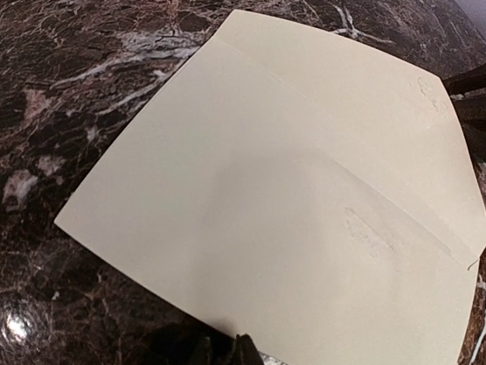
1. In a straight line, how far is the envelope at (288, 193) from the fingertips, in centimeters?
Around 6.4 centimeters, I'd say.
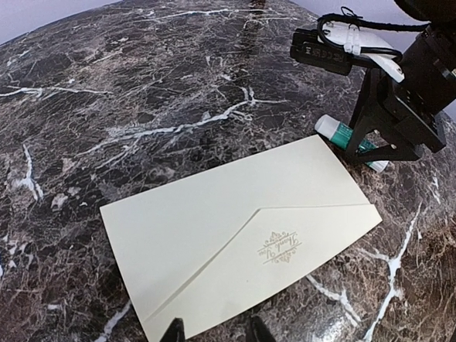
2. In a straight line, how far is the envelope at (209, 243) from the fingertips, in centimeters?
Around 9.4 centimeters, I'd say.
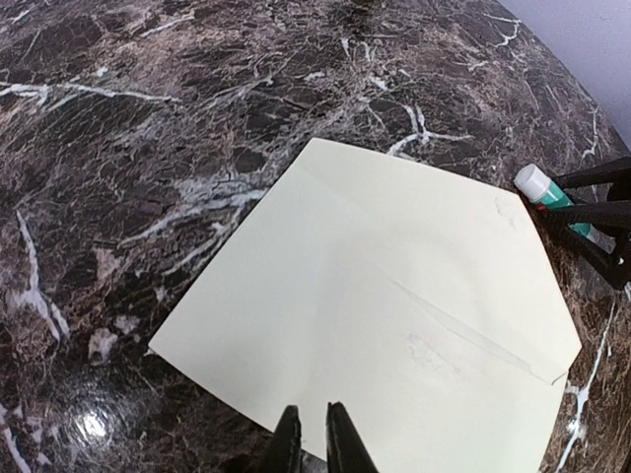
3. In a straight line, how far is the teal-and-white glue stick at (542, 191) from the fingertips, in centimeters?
Around 20.9 centimeters, I'd say.
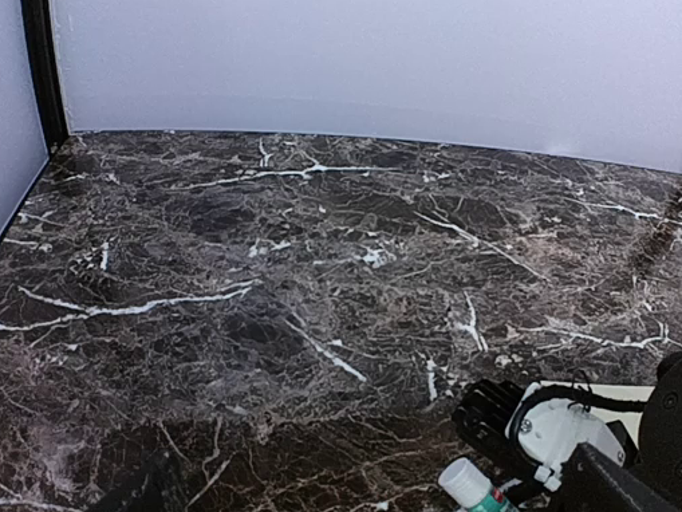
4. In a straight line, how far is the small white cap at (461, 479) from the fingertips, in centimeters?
Around 18.5 centimeters, I'd say.
